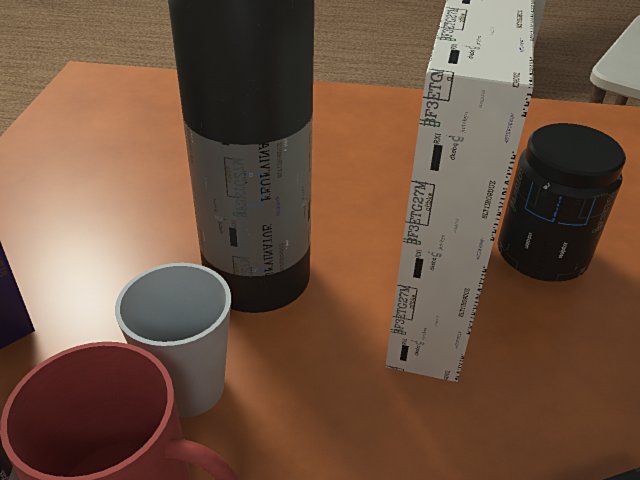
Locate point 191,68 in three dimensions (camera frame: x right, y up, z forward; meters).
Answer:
(-0.077, 0.102, 0.395)

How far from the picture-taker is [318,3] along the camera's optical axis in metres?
2.81

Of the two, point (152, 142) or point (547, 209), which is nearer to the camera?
point (547, 209)

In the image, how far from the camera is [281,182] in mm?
445

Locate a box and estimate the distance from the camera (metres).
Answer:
(460,178), 0.363 metres

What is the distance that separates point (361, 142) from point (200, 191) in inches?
11.34

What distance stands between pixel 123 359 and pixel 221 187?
0.13m

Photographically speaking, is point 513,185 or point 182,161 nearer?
point 513,185

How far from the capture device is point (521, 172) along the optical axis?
20.31 inches

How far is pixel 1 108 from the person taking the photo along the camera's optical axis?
210.0 centimetres

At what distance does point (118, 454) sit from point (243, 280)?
0.15 meters

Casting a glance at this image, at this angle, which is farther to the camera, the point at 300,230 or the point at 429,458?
the point at 300,230

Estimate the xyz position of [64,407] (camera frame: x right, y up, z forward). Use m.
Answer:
(-0.147, -0.096, 0.381)

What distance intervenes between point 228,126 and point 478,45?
15.6cm

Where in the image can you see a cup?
[177, 316]

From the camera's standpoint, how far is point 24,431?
35.1 cm

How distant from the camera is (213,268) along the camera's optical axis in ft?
1.65

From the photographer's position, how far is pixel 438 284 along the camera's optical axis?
1.368 ft

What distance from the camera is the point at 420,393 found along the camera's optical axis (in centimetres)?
46.5
